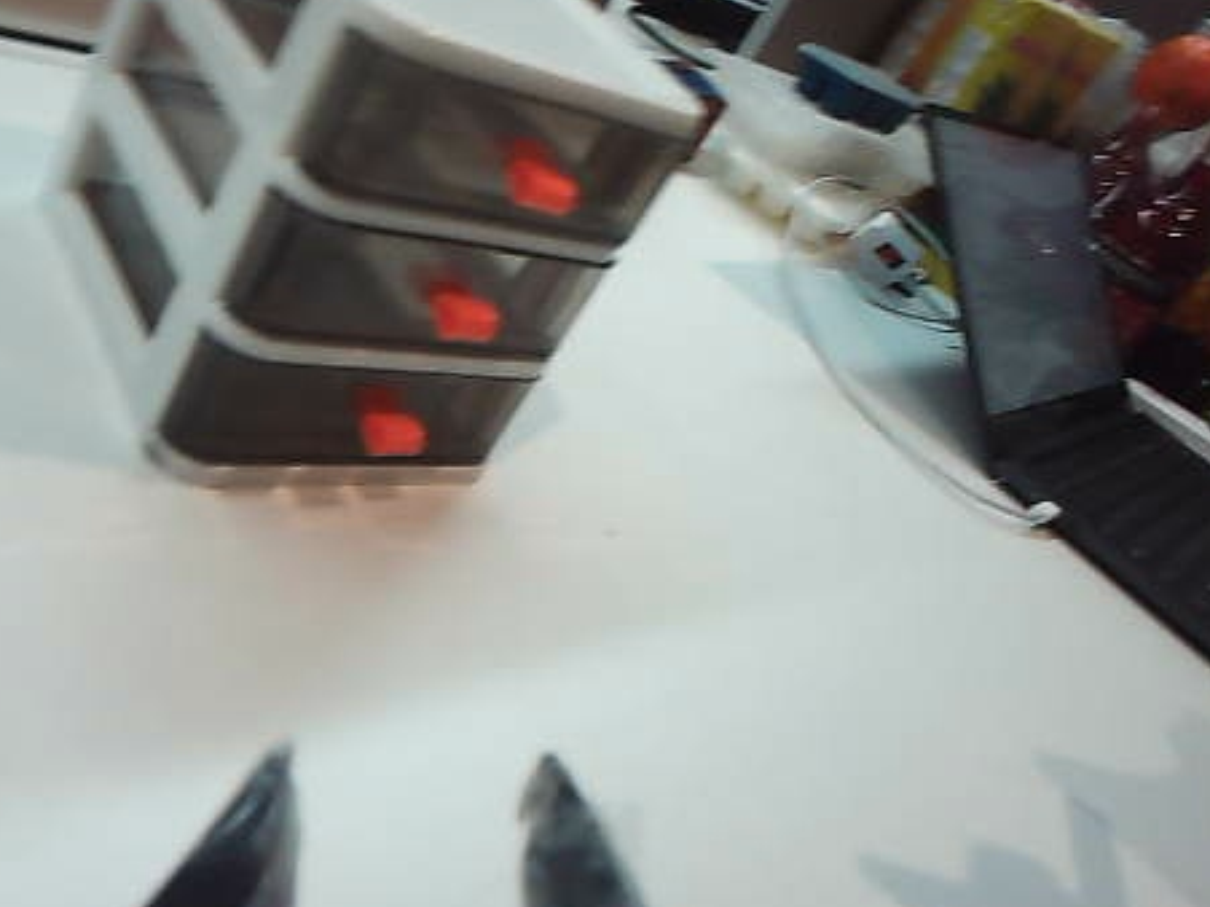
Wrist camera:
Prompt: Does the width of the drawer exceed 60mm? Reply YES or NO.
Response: NO

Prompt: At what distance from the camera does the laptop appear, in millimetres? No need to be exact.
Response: 871

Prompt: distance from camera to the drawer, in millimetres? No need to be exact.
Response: 339

